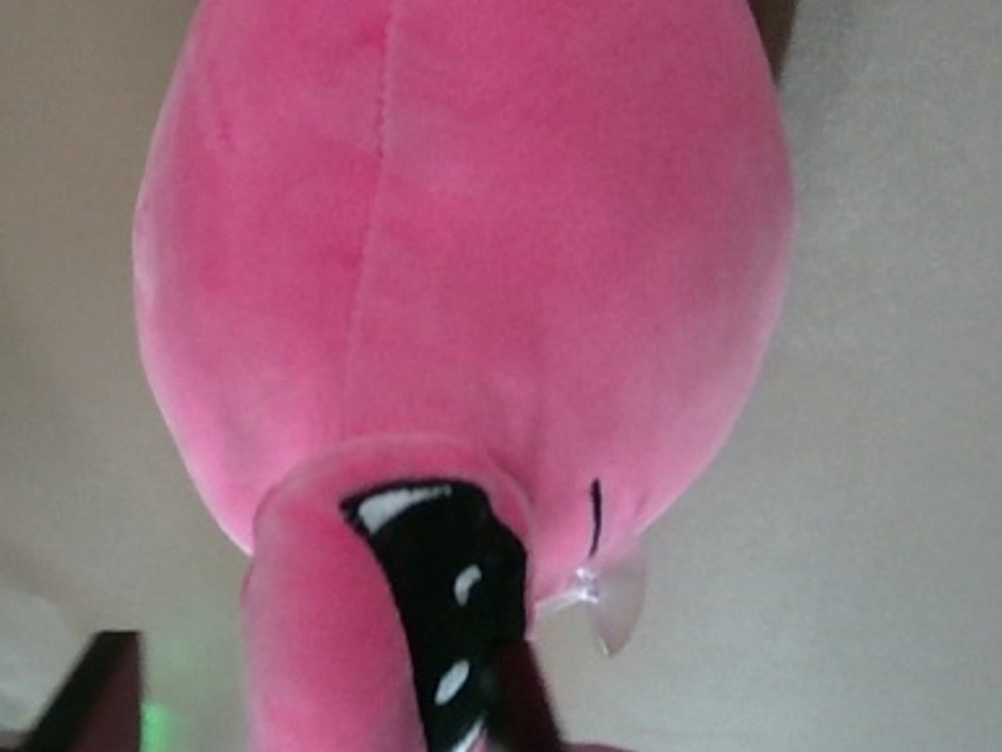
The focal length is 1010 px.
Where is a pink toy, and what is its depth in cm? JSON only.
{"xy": [464, 206], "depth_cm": 15.9}
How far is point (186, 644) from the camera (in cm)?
67.8
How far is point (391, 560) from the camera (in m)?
0.14
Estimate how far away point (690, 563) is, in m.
0.39
